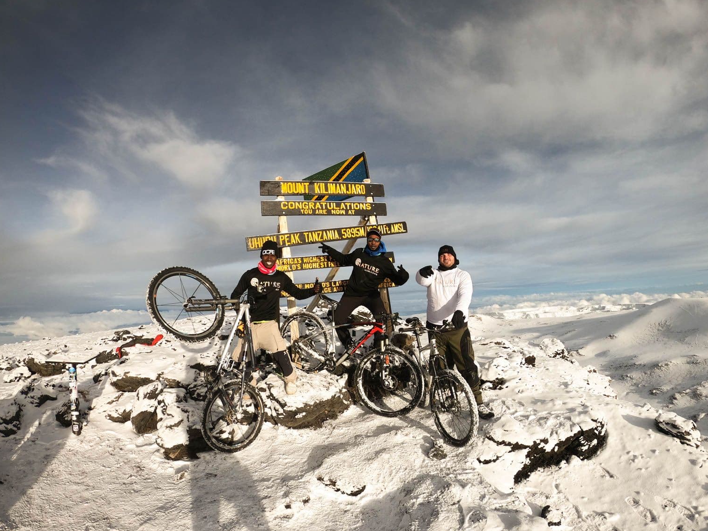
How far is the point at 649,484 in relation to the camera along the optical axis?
4922 mm

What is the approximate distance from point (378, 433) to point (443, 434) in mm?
1134

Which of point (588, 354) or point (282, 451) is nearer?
point (282, 451)

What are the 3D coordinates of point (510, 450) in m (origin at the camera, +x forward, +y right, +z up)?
(5.06, 2.45, -2.90)

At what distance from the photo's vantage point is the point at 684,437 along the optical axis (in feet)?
18.2

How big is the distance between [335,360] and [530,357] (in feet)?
16.5

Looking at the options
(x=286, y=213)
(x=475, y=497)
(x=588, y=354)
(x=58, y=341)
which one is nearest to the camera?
(x=475, y=497)

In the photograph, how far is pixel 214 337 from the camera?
31.3 ft

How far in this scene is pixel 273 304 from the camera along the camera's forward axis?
667cm

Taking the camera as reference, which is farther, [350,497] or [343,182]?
[343,182]

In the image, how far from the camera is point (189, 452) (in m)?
5.81

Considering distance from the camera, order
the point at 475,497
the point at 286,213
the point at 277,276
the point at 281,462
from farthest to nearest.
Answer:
the point at 286,213
the point at 277,276
the point at 281,462
the point at 475,497

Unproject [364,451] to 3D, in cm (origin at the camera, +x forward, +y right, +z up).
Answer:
(527, 19, -296)

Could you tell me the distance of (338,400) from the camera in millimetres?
6836

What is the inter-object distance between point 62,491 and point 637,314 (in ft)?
90.7

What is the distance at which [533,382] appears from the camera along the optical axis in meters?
7.13

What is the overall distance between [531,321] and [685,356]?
13.2 m

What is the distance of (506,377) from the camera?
23.9ft

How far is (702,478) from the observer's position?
16.1ft

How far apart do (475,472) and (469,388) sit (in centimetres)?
112

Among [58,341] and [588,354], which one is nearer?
[58,341]

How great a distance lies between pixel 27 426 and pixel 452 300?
830 centimetres

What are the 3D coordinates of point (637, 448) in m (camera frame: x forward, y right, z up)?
(5.48, 4.91, -3.18)
